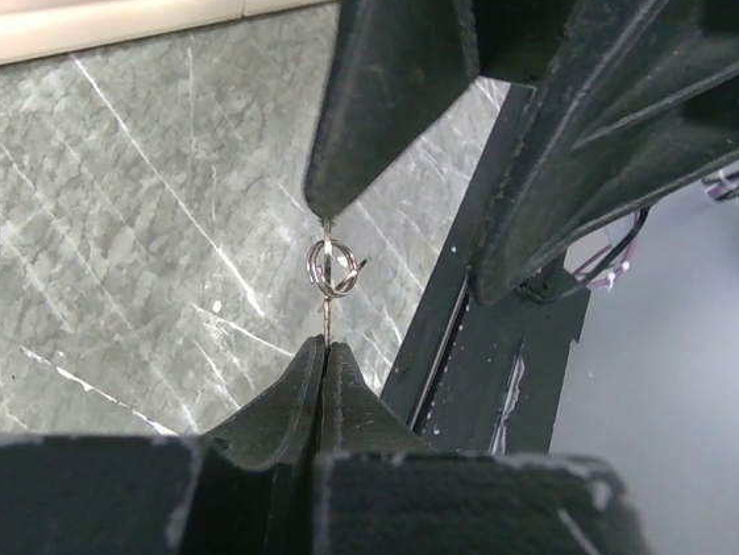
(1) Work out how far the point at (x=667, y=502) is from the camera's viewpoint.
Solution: Approximately 47.7 centimeters.
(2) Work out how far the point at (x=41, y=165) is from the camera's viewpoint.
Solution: Approximately 32.3 centimeters.
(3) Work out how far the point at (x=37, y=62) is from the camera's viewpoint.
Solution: Approximately 34.5 centimeters.
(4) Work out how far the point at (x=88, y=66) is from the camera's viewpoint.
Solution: Approximately 36.1 centimeters.
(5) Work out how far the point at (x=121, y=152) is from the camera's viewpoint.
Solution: Approximately 35.1 centimeters.
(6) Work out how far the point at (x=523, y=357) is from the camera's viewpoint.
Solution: Approximately 45.2 centimeters.
